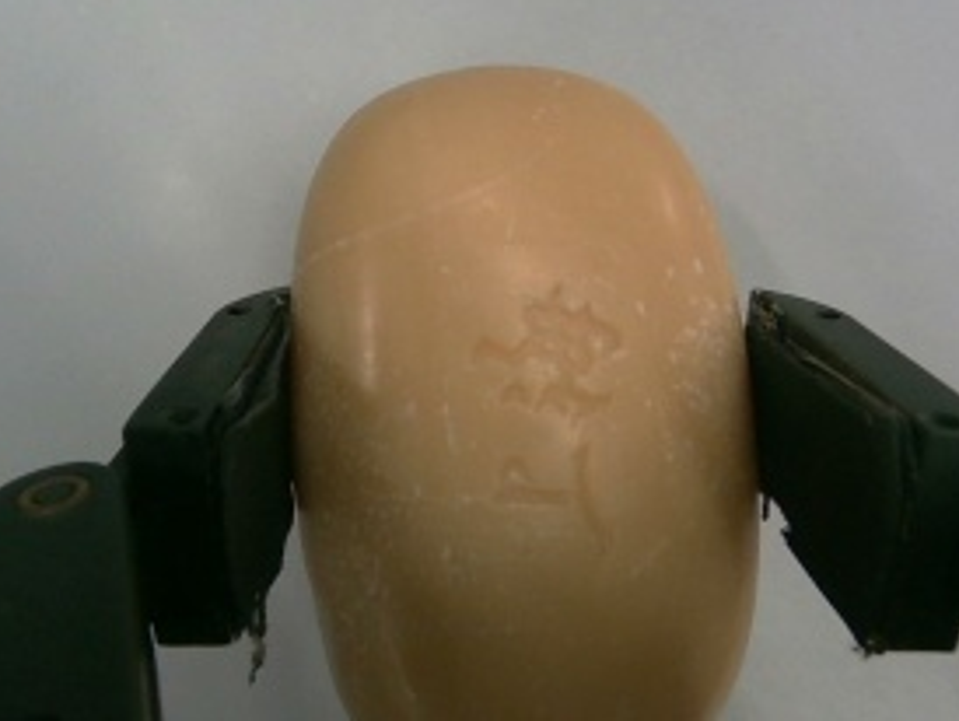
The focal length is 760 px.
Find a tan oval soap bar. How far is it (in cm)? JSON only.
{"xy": [519, 397], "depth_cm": 7.7}
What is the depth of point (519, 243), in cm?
8.1
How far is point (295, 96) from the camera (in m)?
0.147
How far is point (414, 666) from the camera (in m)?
0.078
